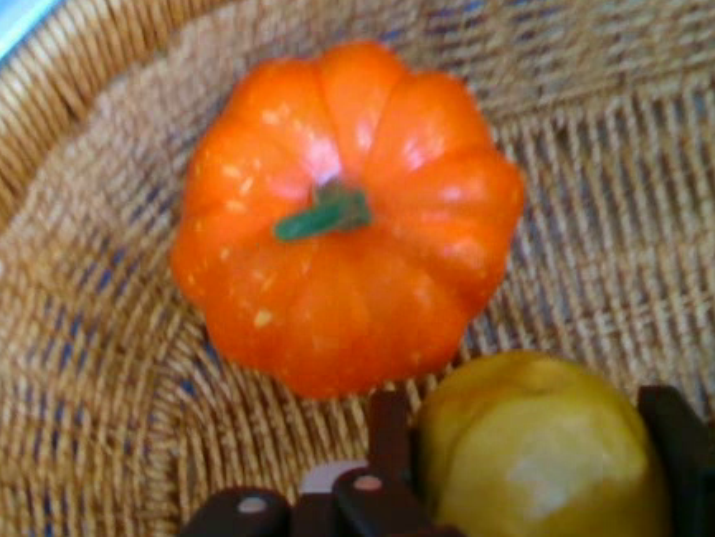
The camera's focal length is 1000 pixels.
Less than 100 mm from the camera: is that where the surface at (319, 2) is?

Nope

What's the range from the camera to the surface at (625, 12)? (in mm) Digits only.

265

Not the pixel distance, the real one: how far is the surface at (625, 12) from the surface at (555, 47)? (in mm) Digits only.

20

Is the surface at (12, 17) or the surface at (48, 283) the nearer one?

surface at (48, 283)

Please tell me the depth of the surface at (61, 149) as seen from the camera. (in mm) Digits only.

226

